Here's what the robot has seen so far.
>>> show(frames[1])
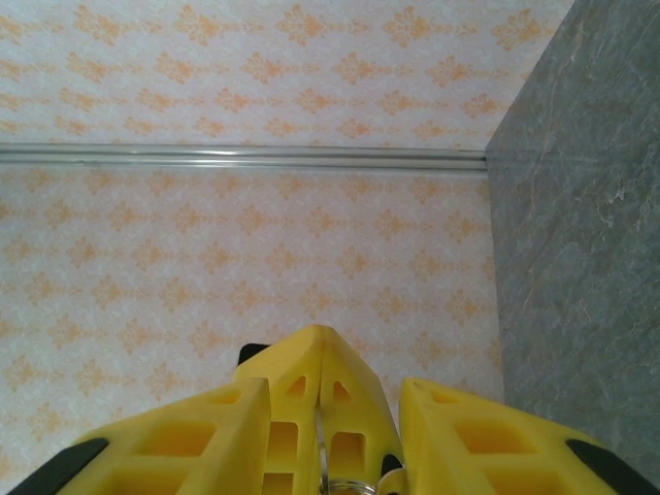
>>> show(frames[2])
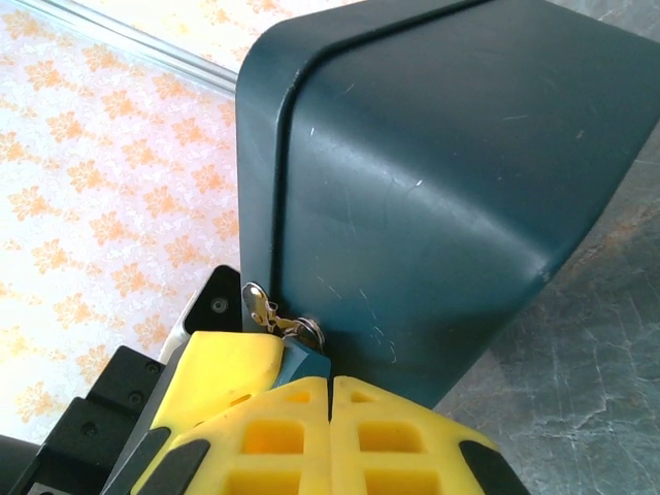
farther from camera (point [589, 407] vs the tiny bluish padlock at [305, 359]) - Point [589, 407]
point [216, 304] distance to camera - 20.2 cm
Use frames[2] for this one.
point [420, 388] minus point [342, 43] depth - 2.9 cm
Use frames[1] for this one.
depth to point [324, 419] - 10.7 cm
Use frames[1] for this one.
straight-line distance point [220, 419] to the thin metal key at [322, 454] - 4.6 cm
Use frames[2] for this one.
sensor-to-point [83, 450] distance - 14.2 cm
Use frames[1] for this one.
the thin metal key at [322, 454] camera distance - 10.5 cm
